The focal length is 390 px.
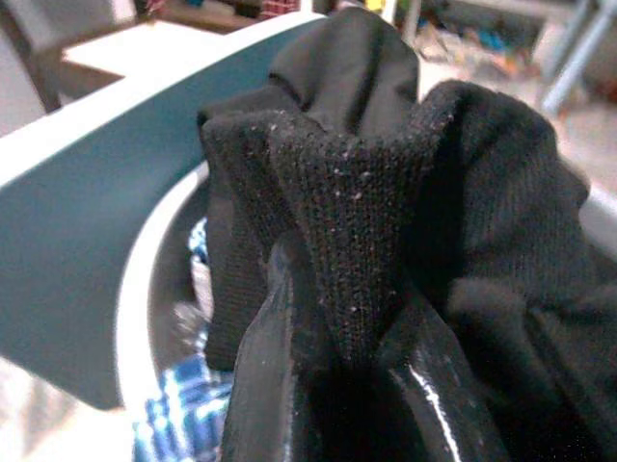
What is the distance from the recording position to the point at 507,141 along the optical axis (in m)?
0.090

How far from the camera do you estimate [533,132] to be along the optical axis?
9.1cm

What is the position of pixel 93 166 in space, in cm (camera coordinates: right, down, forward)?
(-11.8, -3.6, 20.6)

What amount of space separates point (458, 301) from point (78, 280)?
20.4 cm

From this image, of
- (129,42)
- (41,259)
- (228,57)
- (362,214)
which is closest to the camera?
(362,214)

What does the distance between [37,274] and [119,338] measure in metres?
0.061

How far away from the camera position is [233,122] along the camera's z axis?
0.268 feet

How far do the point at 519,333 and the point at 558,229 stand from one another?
2.8 centimetres

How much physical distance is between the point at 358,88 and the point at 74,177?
161mm

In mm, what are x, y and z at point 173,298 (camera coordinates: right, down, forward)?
(-76, 36, 212)

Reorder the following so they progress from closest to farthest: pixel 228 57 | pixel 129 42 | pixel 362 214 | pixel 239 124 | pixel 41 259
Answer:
pixel 362 214 → pixel 239 124 → pixel 41 259 → pixel 228 57 → pixel 129 42

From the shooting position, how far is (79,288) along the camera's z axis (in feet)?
0.702

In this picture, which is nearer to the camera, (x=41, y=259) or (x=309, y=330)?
(x=309, y=330)

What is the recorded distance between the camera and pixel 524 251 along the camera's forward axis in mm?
94

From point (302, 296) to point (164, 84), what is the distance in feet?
0.720

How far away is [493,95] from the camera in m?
0.085

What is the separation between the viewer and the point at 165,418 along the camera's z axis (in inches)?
4.83

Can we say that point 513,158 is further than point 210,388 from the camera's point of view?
No

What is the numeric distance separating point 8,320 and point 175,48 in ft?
2.428

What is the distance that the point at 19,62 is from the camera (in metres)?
0.750

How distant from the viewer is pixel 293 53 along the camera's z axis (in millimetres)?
235

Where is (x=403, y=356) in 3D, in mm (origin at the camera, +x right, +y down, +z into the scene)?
(13, 17, 54)

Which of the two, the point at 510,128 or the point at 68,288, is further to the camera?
the point at 68,288
